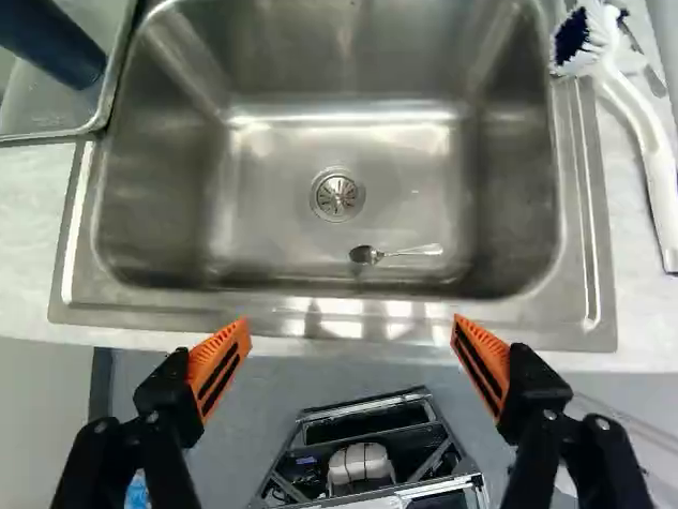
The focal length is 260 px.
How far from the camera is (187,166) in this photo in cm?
43.8

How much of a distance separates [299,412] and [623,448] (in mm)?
1182

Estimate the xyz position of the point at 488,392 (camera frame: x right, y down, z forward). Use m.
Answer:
(0.078, 0.072, 0.127)

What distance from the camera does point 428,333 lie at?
0.258 m

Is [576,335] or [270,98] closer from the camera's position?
[576,335]

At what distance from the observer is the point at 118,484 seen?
96mm

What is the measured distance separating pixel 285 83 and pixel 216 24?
4.94 inches

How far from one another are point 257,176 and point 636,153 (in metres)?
0.563

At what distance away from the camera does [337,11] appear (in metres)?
0.359

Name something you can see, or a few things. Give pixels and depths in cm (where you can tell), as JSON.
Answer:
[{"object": "white-handled brush", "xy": [638, 116]}, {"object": "lone spoon", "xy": [397, 253], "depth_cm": 45.4}, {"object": "drain", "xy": [336, 194], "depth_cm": 49.5}]

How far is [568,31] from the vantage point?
262 millimetres

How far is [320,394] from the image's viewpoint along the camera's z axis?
1.074m

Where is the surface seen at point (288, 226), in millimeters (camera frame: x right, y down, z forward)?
(-96, -53, 494)

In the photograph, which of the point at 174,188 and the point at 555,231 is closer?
the point at 555,231

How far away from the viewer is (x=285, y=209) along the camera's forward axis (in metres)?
0.502

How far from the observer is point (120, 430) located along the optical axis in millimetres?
103

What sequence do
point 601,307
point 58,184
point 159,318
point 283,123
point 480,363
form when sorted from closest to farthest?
1. point 480,363
2. point 601,307
3. point 159,318
4. point 58,184
5. point 283,123

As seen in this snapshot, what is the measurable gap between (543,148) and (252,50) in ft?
1.467
